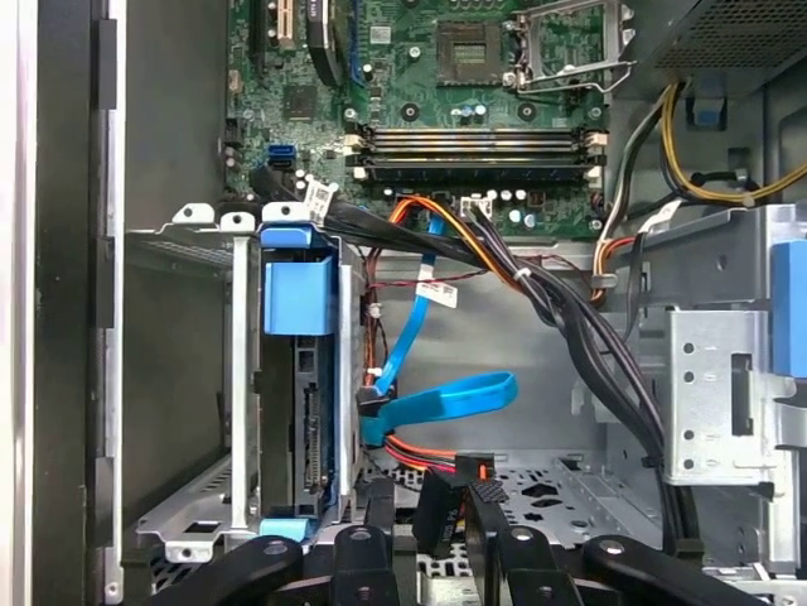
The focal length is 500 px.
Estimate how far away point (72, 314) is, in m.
0.166
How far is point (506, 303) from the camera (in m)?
0.337
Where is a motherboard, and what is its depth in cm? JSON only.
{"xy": [387, 100], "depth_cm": 32.2}
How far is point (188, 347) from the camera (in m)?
0.275
